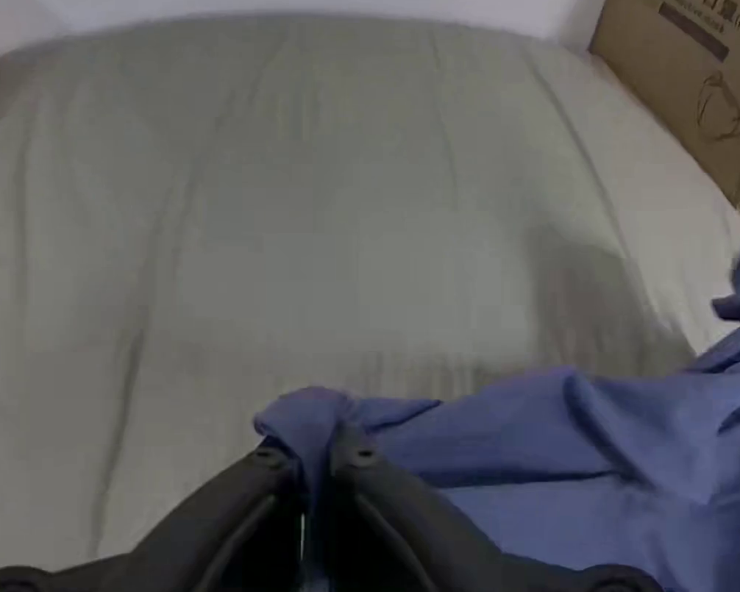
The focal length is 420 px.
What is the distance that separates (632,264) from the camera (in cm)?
43.1

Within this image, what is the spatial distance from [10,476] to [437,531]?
333 millimetres

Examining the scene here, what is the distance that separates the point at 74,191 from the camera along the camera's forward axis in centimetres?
37.8

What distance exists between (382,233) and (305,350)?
143 millimetres

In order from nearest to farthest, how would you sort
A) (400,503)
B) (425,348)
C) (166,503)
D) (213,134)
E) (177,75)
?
(400,503), (166,503), (425,348), (213,134), (177,75)

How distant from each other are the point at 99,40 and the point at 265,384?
790 millimetres

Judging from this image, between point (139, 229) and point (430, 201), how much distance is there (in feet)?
0.987

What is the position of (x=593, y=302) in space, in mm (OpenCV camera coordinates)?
(226, 10, 390)

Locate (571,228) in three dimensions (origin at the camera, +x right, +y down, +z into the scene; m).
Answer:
(0.233, -0.073, 0.446)

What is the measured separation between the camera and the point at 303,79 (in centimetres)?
55.2

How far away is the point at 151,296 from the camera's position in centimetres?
32.6

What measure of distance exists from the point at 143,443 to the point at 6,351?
163 mm

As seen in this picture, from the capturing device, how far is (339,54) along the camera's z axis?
2.028 ft

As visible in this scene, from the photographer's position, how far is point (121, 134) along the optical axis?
0.442 m

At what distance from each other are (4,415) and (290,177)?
0.361m

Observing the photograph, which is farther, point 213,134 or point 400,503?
point 213,134

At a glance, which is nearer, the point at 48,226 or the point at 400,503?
the point at 400,503

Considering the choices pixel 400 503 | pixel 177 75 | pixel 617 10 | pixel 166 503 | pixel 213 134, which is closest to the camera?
pixel 400 503

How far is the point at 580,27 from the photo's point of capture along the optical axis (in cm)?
84.9

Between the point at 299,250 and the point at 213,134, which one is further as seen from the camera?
the point at 213,134

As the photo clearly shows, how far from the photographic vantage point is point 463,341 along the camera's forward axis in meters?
0.346

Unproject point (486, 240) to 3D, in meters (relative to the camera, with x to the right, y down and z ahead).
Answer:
(0.119, -0.054, 0.414)

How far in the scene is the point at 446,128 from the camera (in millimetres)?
521
